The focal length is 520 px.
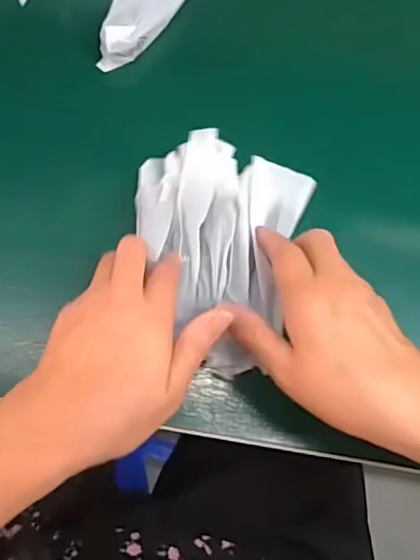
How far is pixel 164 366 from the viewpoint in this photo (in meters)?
0.284

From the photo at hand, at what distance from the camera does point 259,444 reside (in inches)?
14.79

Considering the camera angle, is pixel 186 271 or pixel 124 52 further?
pixel 124 52

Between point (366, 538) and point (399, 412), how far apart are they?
29.8 centimetres

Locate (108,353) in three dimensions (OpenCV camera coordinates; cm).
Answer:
(-5.6, 3.8, 27.6)

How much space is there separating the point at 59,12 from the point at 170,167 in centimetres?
20.5

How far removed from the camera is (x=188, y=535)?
0.381 meters

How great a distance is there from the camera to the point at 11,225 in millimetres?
478

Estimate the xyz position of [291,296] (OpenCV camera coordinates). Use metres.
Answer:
(0.044, 0.008, 0.305)

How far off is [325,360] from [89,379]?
126 millimetres

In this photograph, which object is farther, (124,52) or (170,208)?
(124,52)

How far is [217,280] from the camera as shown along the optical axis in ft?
1.180

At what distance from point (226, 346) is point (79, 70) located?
310 millimetres

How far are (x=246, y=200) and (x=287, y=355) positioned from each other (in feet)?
0.394

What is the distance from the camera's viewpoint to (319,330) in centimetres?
29.4

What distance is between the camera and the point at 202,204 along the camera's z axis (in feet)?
1.186

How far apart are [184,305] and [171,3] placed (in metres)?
0.252

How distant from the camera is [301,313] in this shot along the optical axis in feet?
0.981

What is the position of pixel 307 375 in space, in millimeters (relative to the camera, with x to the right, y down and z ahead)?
(51, 50, 296)

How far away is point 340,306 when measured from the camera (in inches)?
11.70
